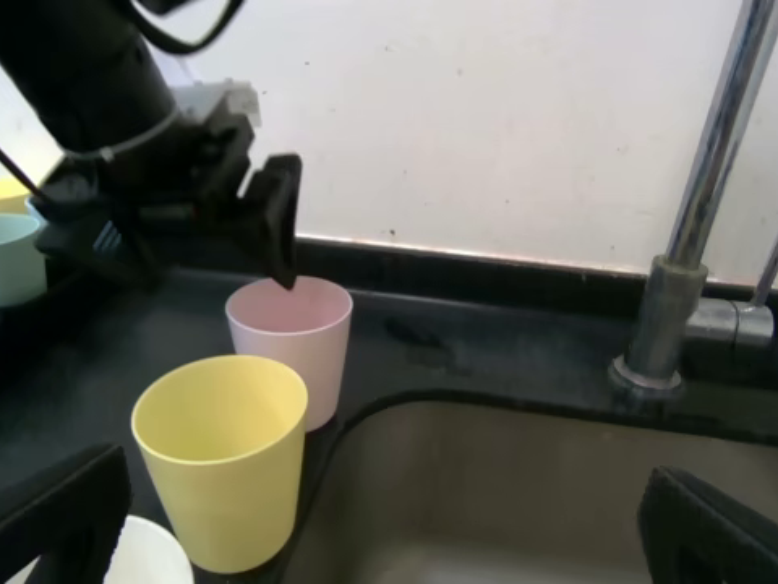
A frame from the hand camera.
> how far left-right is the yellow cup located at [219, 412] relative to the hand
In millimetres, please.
89mm to the left
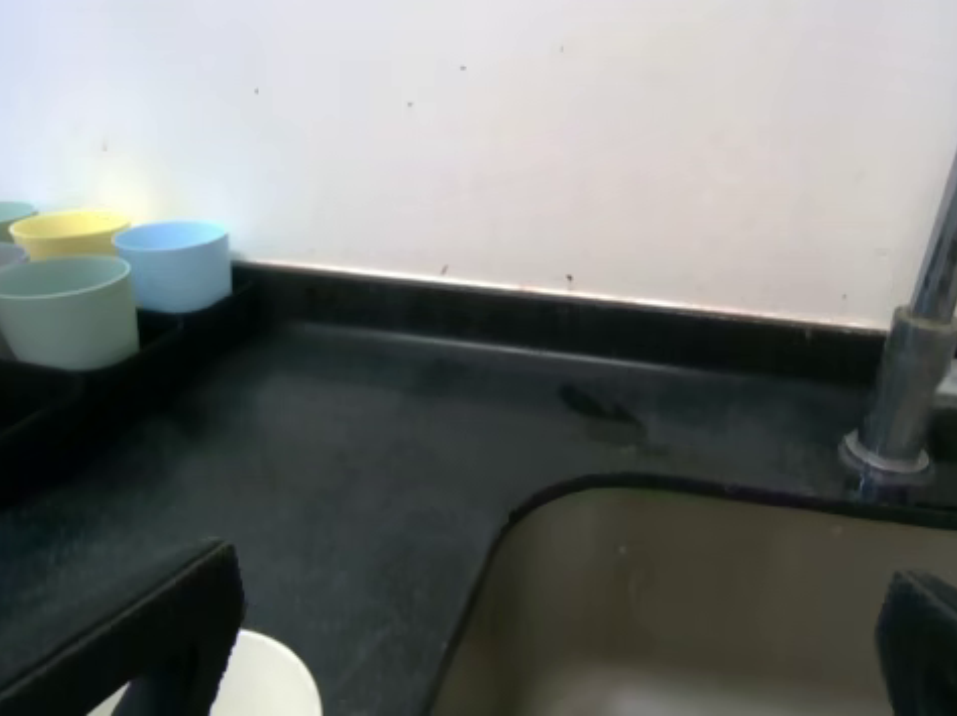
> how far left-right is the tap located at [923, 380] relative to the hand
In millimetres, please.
200mm to the right
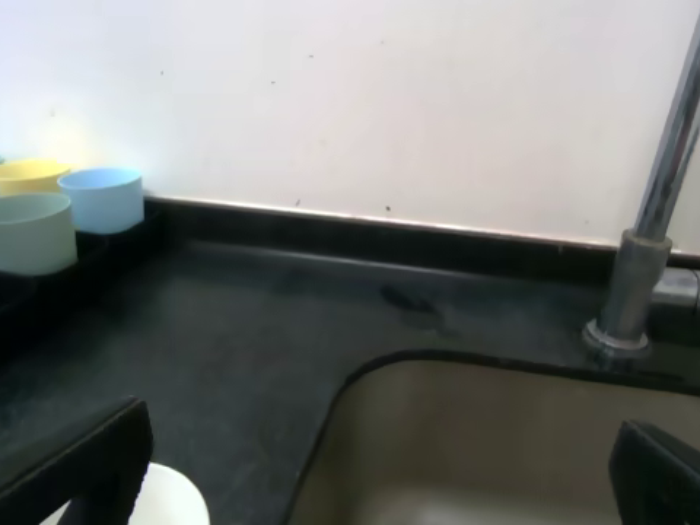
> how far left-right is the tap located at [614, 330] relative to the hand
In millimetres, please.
189mm to the right
